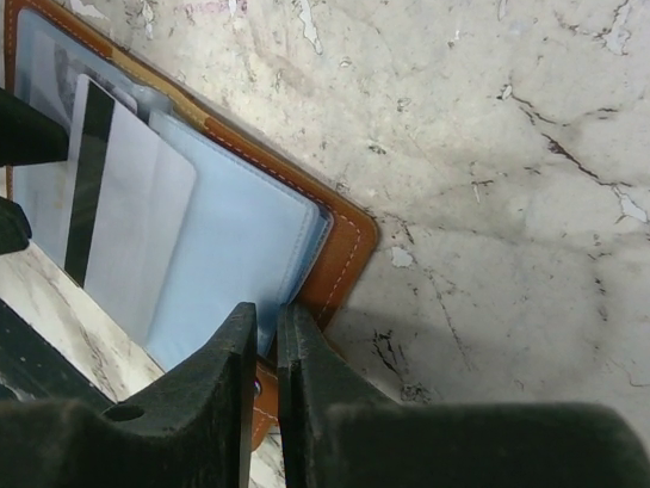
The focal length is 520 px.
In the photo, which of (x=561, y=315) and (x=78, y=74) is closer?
(x=561, y=315)

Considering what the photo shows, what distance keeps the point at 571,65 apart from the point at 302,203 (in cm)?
6.7

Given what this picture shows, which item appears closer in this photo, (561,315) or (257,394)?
(561,315)

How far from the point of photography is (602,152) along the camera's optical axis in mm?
100

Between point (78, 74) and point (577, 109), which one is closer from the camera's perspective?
point (577, 109)

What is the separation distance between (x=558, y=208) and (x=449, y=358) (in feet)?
0.16

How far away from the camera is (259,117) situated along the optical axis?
14.0cm

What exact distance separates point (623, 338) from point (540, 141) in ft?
0.14

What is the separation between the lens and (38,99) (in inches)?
7.01

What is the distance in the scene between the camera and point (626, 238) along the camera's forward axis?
103 mm

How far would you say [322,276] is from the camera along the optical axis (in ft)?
0.47

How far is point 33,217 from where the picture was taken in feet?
0.66

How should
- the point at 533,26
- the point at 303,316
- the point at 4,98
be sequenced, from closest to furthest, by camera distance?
the point at 533,26 < the point at 303,316 < the point at 4,98

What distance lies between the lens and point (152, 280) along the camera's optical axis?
17.7 centimetres

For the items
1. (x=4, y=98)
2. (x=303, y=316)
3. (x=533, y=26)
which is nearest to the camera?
(x=533, y=26)

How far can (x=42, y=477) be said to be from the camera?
0.097 feet

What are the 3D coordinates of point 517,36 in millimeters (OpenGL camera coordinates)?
(36, 40, -101)

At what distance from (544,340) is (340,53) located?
0.08 metres

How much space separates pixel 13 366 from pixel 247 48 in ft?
0.90

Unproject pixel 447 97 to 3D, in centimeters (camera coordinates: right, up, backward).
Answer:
(2.6, 3.1, -11.2)

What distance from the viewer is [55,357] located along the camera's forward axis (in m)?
0.27

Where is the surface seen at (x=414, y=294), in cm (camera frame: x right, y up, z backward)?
(2.2, -1.3, -13.3)

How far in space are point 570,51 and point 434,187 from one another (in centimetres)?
3.8
